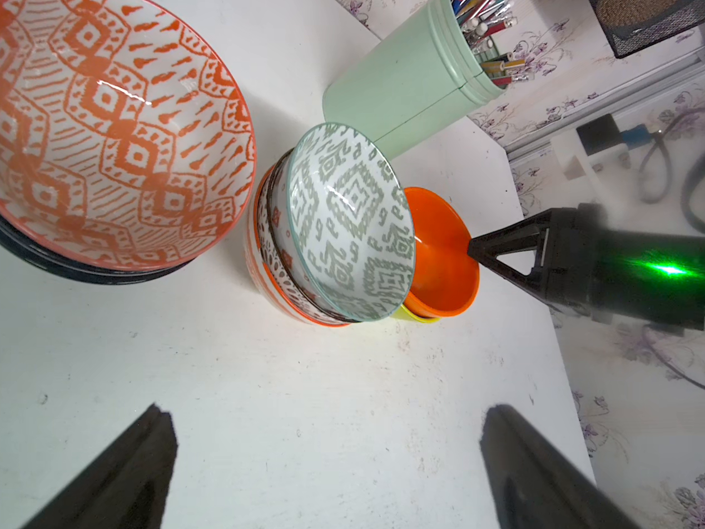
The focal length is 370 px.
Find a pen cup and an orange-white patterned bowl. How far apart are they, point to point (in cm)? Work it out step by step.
Pen cup: pixel (418, 83), depth ~ 32.9 cm
Orange-white patterned bowl: pixel (103, 127), depth ~ 19.3 cm
Difference across the image ~ 20.4 cm
Depth difference = 32.9 - 19.3 = 13.6 cm
Distance = sqrt(difference across the image**2 + depth difference**2) = sqrt(20.4**2 + 13.6**2) = 24.5 cm
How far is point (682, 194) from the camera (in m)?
0.670
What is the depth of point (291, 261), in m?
0.200
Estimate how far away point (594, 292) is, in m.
0.255
